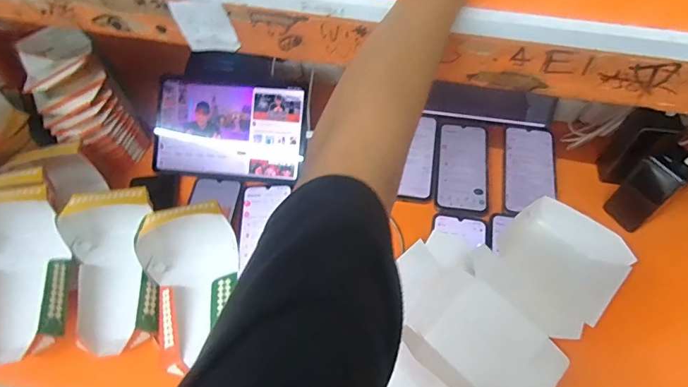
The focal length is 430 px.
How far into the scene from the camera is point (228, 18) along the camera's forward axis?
39.9cm

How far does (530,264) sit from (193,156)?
0.526 m

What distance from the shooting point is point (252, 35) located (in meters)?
0.411

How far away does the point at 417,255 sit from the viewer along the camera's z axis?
23.60 inches

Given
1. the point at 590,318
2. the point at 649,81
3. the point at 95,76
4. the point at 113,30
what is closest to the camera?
the point at 649,81

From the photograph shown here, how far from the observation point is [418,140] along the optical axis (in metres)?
0.708

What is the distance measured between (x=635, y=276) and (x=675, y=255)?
0.247 feet

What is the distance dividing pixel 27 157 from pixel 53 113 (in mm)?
72

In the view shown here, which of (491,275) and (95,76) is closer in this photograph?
(491,275)

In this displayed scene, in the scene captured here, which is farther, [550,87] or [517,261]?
[517,261]

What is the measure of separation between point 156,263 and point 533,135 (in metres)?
0.606

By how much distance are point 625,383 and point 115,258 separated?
687mm

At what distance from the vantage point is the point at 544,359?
515 millimetres

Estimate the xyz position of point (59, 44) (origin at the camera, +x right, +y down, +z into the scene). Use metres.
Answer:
(-0.454, -0.237, 0.681)

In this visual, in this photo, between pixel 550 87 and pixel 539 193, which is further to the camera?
pixel 539 193

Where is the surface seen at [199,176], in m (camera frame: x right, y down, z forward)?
(-0.232, -0.028, 0.687)

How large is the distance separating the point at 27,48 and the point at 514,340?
81.2cm

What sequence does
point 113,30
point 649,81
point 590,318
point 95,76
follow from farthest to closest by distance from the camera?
1. point 95,76
2. point 590,318
3. point 113,30
4. point 649,81

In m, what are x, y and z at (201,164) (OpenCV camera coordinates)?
(-0.229, -0.047, 0.686)

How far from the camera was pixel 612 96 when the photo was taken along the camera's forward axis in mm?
367

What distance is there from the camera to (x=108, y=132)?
645mm

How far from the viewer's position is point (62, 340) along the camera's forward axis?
1.761 feet

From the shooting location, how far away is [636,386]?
494 millimetres
